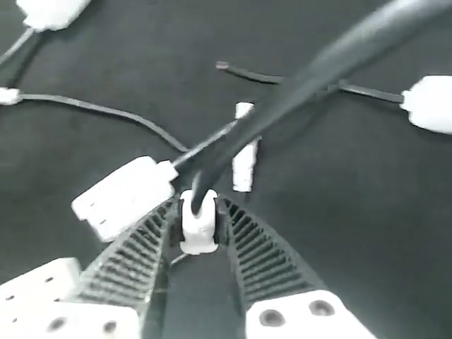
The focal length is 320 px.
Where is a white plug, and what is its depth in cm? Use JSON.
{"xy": [138, 186], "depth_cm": 18.4}
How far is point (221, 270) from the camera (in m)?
0.189
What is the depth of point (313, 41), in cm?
22.4
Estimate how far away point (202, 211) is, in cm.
12.0
